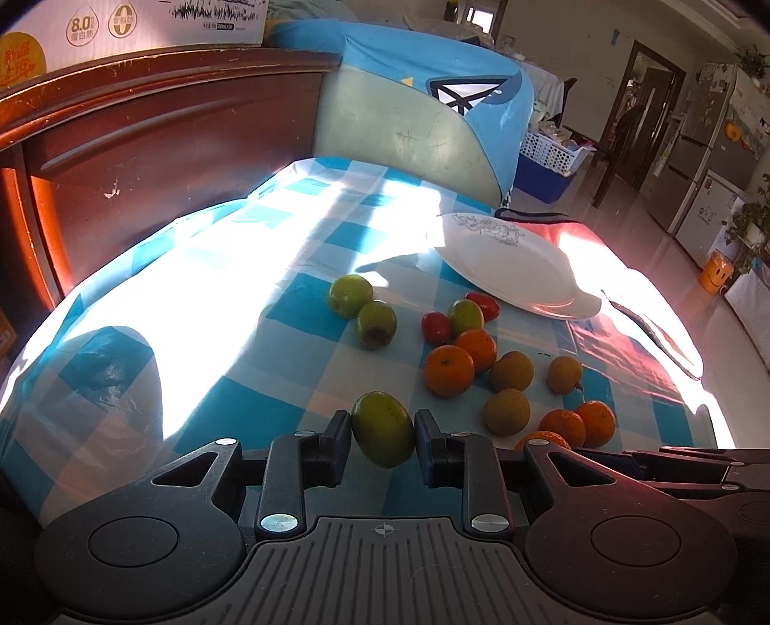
To retreat from the white plate at (511, 263), should a gripper at the image's centre head left or right in the picture?
[A] right
[B] left

[B]

If an object at the centre and the white plate at (511, 263) were listed from right to left, would the white plate at (511, 263) be listed after or before the centre object?
[A] before
[B] after

[A]

